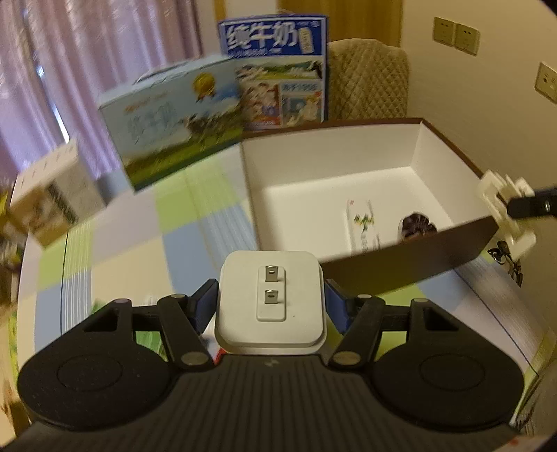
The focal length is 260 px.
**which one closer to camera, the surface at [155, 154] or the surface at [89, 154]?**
surface at [155, 154]

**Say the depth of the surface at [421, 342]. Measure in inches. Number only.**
2.4

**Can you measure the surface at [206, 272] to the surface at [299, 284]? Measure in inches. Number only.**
9.8

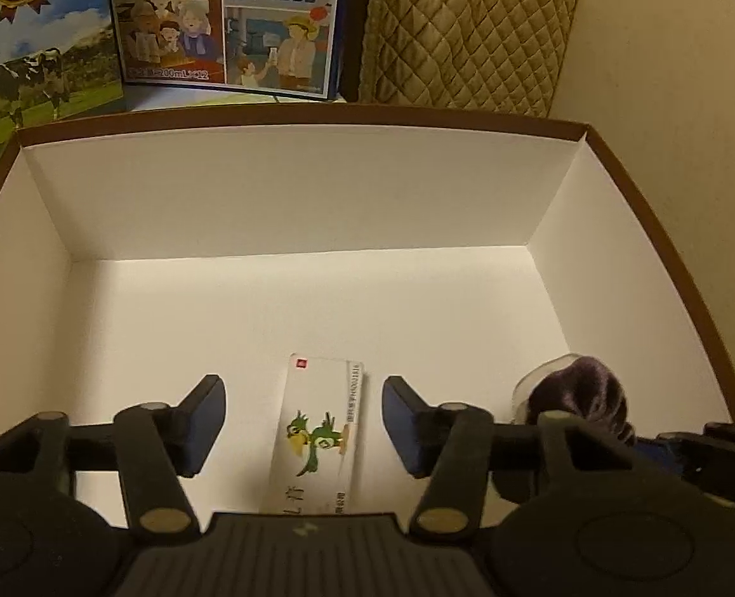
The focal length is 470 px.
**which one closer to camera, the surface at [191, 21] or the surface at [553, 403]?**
surface at [553, 403]

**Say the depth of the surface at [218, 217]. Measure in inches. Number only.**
10.7

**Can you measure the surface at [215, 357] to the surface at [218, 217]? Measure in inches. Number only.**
3.3

